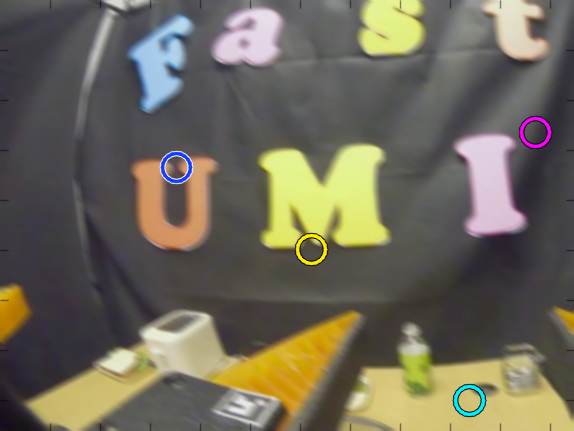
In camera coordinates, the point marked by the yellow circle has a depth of 992mm.
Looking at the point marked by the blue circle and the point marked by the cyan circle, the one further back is the point marked by the blue circle.
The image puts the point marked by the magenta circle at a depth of 737mm.
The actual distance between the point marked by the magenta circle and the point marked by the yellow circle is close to 726mm.
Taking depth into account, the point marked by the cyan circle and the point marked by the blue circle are 1042mm apart.
